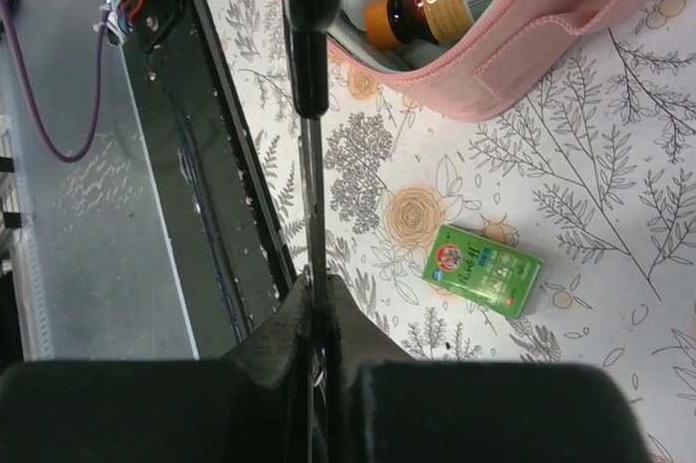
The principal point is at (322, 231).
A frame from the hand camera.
Q: Measured from the camera, what are the coordinates of the bottle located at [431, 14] along x right, y down, z forward? Please use centimeters.
A: (5.8, -11.5, 22.6)
